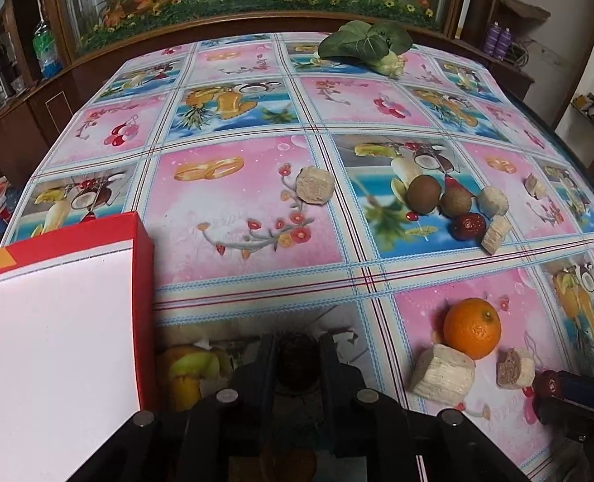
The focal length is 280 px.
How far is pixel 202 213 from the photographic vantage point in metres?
0.173

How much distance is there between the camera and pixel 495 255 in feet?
0.539

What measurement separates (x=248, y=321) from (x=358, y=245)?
0.252 ft

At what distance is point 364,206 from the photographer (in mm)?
182

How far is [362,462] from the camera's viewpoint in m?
0.092

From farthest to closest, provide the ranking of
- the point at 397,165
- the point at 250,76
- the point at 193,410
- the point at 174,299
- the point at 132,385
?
1. the point at 250,76
2. the point at 397,165
3. the point at 174,299
4. the point at 132,385
5. the point at 193,410

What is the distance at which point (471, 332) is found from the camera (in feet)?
0.352

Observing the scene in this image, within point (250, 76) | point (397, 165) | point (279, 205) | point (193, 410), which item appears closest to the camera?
point (193, 410)

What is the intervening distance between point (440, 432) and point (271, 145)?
0.708 ft

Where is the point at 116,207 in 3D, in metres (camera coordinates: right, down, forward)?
(-0.134, -0.028, 0.176)

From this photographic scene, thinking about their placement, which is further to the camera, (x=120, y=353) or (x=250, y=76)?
(x=250, y=76)

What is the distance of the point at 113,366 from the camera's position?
106mm

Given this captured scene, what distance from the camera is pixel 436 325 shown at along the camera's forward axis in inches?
5.24

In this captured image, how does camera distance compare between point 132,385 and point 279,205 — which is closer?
point 132,385

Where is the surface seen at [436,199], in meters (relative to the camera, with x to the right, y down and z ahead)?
(0.093, -0.030, 0.169)

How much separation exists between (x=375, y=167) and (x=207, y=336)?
6.63 inches

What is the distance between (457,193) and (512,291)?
0.079 meters

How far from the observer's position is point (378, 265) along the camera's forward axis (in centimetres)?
15.5

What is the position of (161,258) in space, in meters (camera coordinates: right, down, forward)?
(-0.080, 0.009, 0.152)

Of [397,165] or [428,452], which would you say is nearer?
[428,452]

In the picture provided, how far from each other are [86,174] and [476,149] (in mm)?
390

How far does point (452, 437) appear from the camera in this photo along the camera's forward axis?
0.169ft

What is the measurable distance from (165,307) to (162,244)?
43 millimetres
